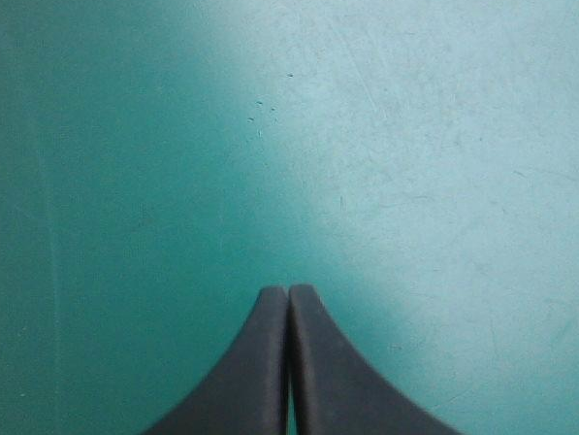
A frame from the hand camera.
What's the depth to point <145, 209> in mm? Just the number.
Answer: 326
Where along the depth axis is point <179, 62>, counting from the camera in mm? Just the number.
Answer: 337
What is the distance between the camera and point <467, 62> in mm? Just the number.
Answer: 311
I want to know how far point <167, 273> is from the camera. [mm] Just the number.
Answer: 318
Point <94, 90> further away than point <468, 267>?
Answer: yes
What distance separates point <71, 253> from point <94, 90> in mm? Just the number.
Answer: 117
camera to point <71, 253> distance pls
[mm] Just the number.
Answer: 328
